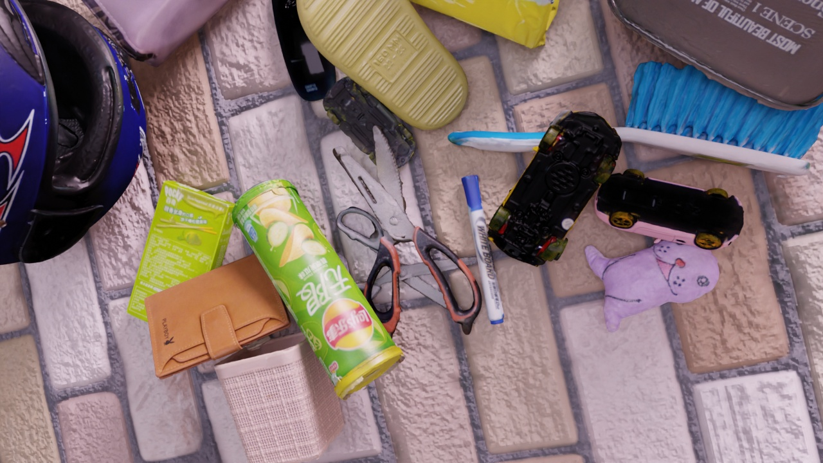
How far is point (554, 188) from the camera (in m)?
0.51
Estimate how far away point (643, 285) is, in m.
0.51
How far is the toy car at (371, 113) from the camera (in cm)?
59.0
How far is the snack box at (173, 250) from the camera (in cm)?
64.6
